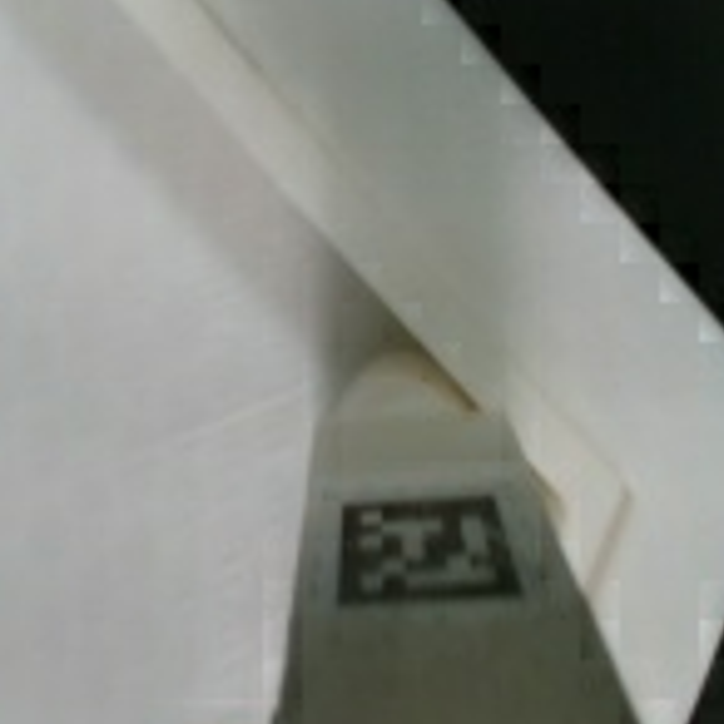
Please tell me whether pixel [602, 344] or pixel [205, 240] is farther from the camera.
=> Pixel [205, 240]
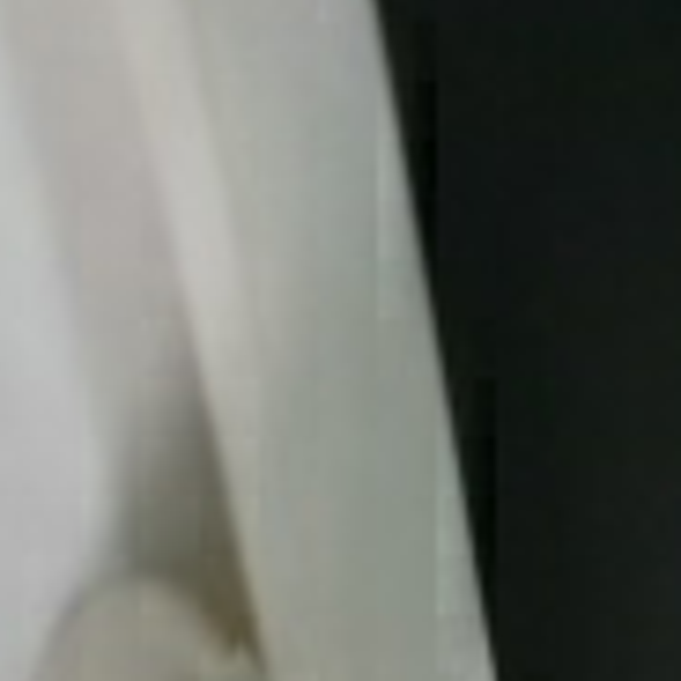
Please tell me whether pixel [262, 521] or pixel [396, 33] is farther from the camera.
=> Pixel [396, 33]
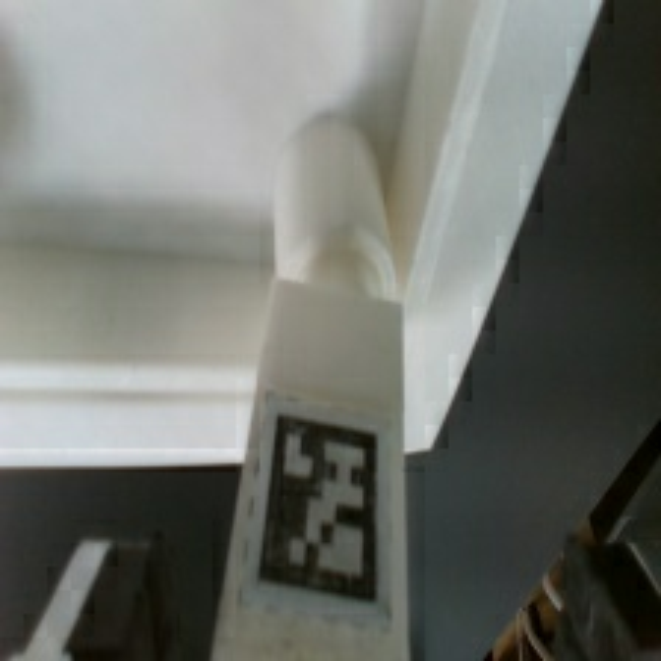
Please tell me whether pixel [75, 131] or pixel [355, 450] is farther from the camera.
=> Pixel [75, 131]
